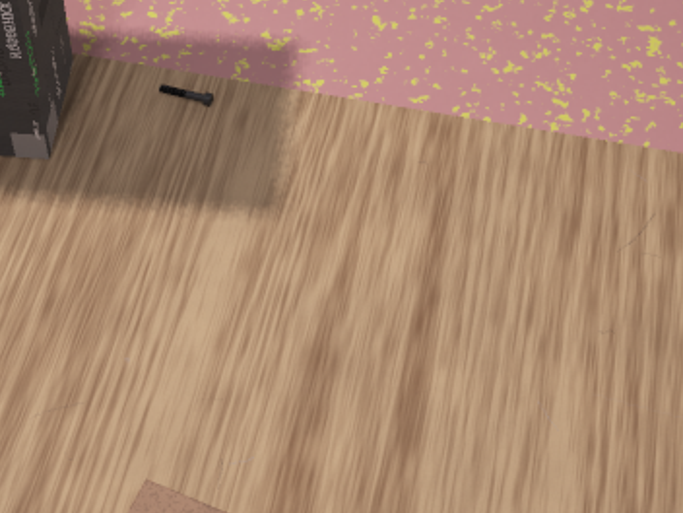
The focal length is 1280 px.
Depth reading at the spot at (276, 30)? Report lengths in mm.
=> 619 mm
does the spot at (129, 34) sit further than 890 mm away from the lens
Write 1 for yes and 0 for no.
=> 0
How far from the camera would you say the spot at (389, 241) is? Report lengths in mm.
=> 545 mm
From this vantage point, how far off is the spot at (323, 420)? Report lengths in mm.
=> 492 mm
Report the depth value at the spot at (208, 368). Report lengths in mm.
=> 503 mm
